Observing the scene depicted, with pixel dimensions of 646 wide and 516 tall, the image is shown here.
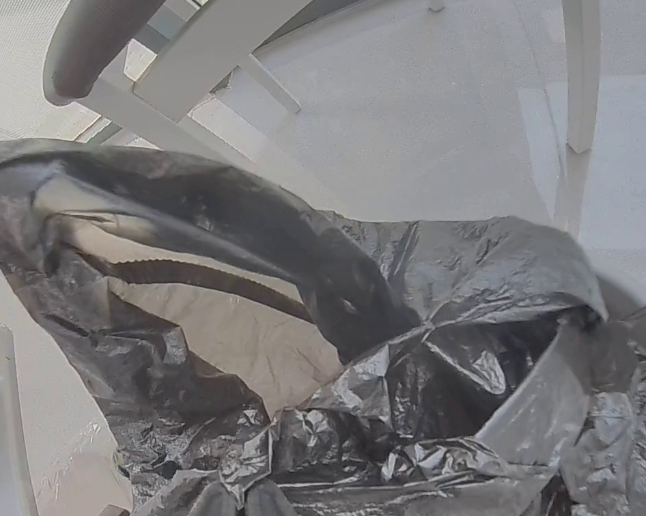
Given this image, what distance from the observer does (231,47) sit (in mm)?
196

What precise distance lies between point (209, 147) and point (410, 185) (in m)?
0.330

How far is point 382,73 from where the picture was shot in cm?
59.7

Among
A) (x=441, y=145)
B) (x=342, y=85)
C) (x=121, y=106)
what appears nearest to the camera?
(x=121, y=106)

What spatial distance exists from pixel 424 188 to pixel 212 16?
38.4 cm

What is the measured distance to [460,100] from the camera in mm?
510

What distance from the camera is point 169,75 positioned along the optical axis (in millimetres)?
197

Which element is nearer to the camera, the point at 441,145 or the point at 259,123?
the point at 441,145

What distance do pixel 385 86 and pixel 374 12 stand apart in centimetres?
20.7

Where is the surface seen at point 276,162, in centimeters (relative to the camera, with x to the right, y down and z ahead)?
(-8.5, -18.3, 66.7)

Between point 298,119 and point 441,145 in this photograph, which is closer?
point 441,145

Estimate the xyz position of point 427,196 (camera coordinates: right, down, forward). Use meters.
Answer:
(0.146, -0.085, 0.495)

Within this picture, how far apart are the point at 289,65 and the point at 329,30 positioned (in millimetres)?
114

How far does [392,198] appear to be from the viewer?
1.710 feet

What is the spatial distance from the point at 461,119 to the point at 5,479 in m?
0.703

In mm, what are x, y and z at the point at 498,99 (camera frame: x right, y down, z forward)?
(258, -225, 481)

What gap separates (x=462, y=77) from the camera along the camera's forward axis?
51.8 cm

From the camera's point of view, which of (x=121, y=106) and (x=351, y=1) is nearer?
(x=121, y=106)

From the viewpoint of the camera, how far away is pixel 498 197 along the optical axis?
0.447 meters

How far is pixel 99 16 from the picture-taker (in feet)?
0.447

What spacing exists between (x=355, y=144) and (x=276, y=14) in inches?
16.06

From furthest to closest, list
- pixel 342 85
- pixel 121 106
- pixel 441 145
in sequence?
pixel 342 85 > pixel 441 145 > pixel 121 106

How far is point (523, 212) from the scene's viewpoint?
1.398ft
